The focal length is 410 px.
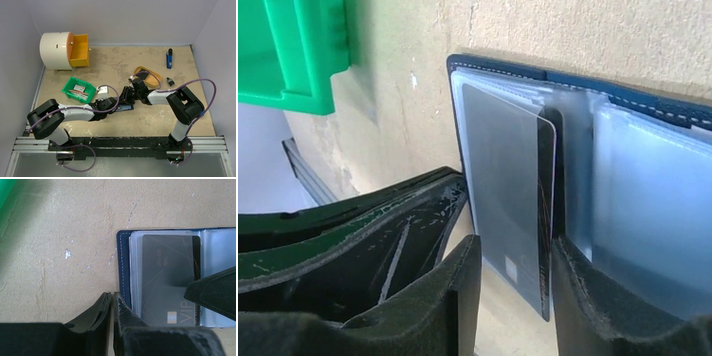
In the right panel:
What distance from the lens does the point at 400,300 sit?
0.09 m

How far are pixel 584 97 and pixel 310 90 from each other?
0.640 ft

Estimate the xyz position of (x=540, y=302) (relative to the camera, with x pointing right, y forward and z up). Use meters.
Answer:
(0.027, 0.164, -0.051)

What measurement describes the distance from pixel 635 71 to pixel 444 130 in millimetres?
122

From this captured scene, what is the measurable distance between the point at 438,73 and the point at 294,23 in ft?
0.29

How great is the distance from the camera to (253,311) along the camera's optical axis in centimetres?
15.9

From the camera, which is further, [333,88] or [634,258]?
[333,88]

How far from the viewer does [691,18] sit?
9.1 cm

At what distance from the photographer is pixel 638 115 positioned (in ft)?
0.34

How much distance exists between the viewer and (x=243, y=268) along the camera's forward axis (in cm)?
15.8

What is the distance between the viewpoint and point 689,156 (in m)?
0.09

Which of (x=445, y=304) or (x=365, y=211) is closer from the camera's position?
(x=445, y=304)

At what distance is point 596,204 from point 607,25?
0.05 meters

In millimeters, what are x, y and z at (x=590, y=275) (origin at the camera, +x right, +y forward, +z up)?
(29, 99, -24)

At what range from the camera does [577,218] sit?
0.442 ft

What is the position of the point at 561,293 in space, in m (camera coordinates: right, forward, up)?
(0.024, 0.110, -0.032)

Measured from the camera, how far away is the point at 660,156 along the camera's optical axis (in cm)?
9.9

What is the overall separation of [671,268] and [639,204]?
0.065 ft

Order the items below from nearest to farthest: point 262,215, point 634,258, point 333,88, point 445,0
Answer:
point 634,258 < point 445,0 < point 262,215 < point 333,88

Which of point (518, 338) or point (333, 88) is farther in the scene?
point (333, 88)

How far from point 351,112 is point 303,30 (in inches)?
4.28

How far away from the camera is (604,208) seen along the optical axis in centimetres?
12.2

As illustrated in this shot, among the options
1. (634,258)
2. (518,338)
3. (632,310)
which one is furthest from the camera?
(518,338)
